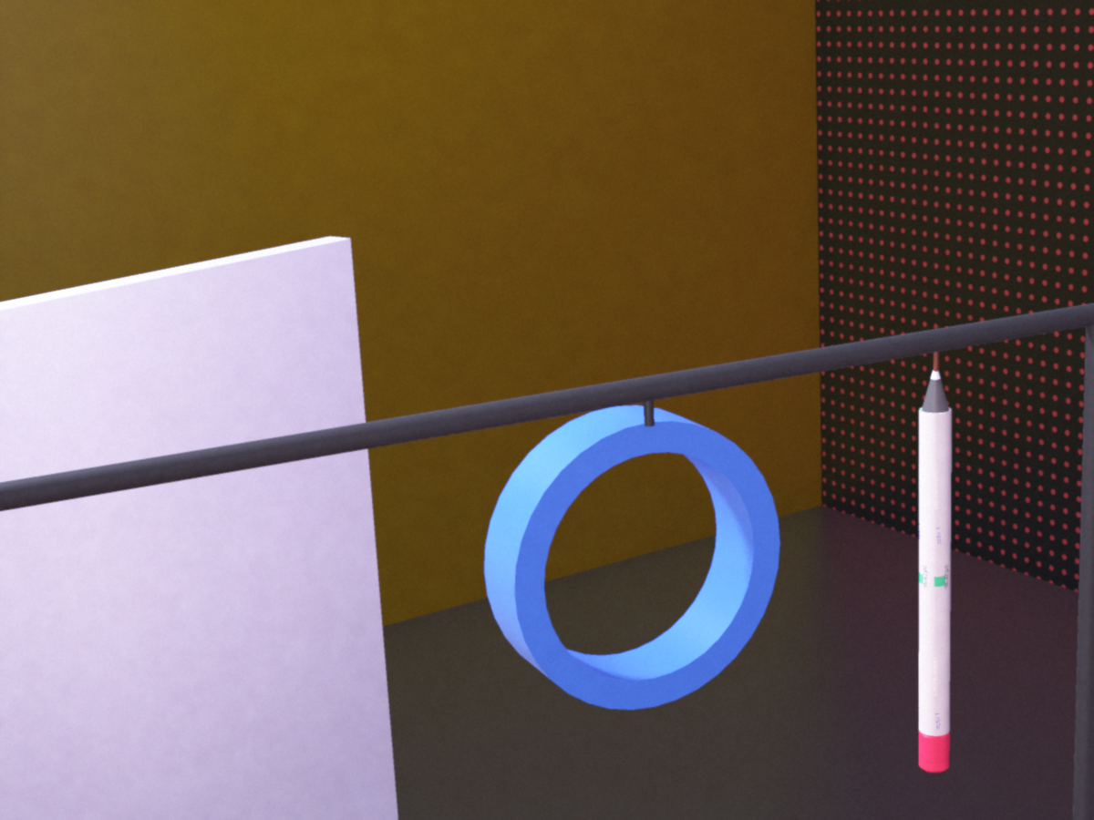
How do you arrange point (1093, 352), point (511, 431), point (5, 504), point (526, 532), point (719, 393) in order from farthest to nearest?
point (719, 393) → point (511, 431) → point (1093, 352) → point (526, 532) → point (5, 504)

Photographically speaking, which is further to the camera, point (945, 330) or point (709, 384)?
point (945, 330)

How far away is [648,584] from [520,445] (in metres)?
0.455

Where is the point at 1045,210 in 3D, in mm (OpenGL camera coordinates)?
(1098, 439, -3792)

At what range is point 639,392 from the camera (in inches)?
20.90

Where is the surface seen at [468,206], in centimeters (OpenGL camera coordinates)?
(-17.7, 45.6, -385.3)

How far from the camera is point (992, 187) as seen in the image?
3909 mm

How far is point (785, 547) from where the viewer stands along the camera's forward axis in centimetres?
431.2

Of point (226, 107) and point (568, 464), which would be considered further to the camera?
point (226, 107)

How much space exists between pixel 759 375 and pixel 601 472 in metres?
0.061

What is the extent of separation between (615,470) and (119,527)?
322.3cm

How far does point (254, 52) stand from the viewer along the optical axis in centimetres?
351.3

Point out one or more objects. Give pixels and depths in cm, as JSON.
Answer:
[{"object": "pen", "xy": [934, 578], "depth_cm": 59.6}]

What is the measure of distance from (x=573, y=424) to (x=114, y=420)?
0.529 metres

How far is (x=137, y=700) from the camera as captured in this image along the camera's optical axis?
1.049m

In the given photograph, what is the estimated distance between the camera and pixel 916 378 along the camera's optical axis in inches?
166.39

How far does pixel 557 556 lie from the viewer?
13.676 ft

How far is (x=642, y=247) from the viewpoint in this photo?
13.572 feet
